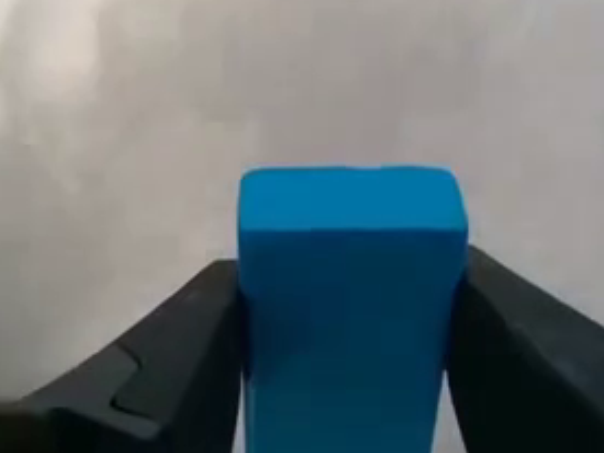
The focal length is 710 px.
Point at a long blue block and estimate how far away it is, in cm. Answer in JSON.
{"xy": [355, 233], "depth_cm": 8.5}
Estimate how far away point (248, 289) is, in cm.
8.8
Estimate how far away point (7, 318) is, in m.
0.200
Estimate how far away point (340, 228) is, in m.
0.085
